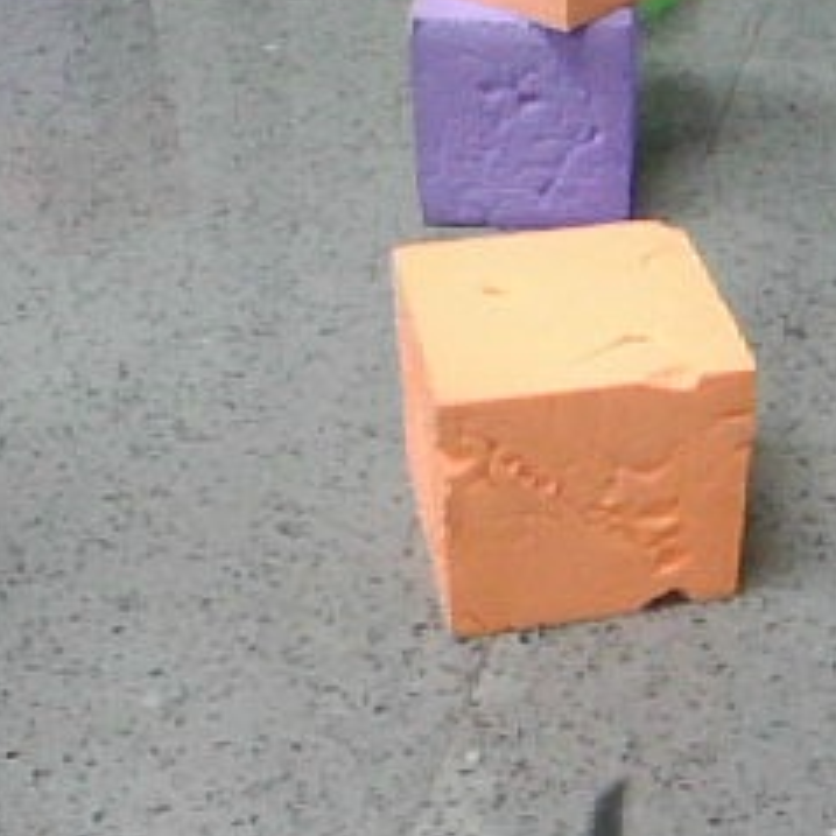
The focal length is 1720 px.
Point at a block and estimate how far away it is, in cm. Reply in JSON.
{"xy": [575, 362], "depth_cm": 32.9}
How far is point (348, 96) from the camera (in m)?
0.55
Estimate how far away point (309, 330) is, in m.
0.45
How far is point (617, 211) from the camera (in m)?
0.48
